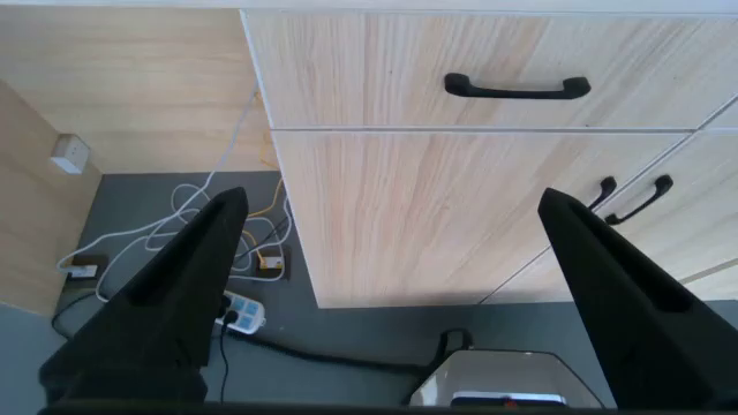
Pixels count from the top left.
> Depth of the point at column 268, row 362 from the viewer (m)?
0.971
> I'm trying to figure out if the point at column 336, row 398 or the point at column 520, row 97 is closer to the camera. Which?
point at column 520, row 97
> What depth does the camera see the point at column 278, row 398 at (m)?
0.949
